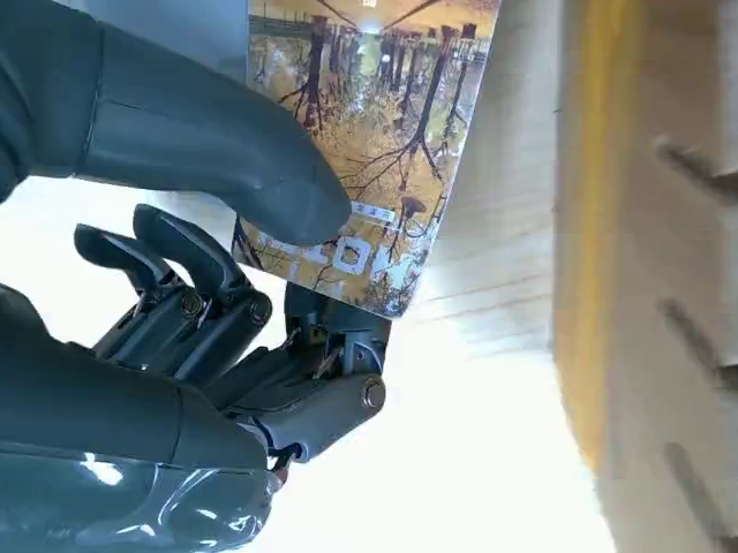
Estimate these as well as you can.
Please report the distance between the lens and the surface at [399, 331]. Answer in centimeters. 18.2 centimeters, roughly.
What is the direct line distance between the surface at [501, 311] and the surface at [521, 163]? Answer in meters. It's about 0.052 meters.
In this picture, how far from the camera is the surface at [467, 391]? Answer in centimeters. Depth: 19.5 centimeters.
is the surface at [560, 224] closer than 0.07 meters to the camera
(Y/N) N.
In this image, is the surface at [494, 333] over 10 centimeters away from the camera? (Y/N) Y.
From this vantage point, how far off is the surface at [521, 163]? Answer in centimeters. I'd say 15.1 centimeters.
